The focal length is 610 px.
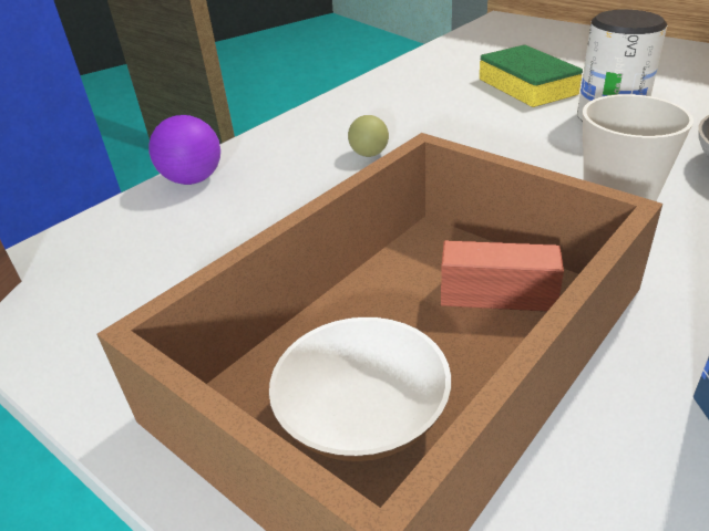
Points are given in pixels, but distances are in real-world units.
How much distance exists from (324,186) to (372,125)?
0.265 feet

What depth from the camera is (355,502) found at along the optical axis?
0.804 feet

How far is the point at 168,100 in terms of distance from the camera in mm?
2541

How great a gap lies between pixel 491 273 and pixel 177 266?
0.845 feet

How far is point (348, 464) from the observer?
13.52 inches

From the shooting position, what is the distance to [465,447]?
0.26m

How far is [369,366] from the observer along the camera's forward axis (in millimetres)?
391

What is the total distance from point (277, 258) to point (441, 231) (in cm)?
16.8

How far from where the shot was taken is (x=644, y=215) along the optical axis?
390 mm

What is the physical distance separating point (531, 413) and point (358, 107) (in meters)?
0.51

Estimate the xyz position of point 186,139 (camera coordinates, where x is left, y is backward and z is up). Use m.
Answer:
(0.155, -0.576, 0.117)

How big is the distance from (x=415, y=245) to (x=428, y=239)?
0.042 ft

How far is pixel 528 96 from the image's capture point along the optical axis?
713 mm

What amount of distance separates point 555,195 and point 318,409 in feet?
0.75

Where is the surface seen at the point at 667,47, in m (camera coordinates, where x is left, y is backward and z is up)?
(-0.448, -0.852, 0.314)

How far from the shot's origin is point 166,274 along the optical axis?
0.50 meters

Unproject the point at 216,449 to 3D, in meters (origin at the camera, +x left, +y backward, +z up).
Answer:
(0.067, -0.303, -0.090)

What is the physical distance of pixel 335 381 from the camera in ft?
1.27
